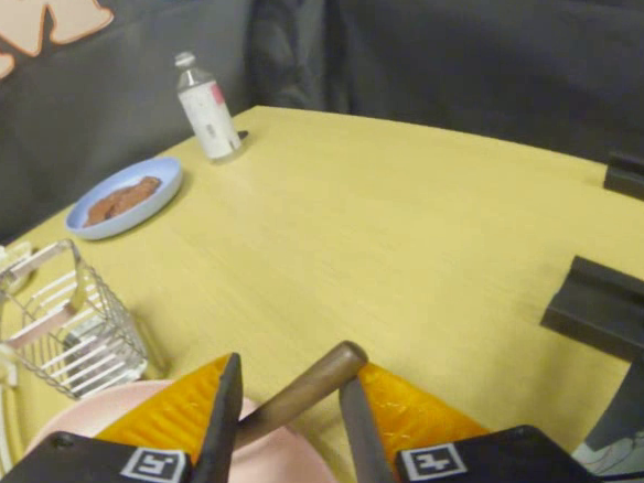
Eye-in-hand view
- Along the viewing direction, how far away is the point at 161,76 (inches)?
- Approx. 27.9 in.
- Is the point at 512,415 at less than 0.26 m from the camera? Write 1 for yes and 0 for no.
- 1
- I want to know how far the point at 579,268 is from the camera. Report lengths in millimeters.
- Approx. 189 mm.
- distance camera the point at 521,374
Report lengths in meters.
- Approx. 0.173 m.
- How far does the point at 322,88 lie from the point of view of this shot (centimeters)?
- Approx. 94.7 cm.
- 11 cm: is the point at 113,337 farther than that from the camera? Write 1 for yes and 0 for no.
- 1
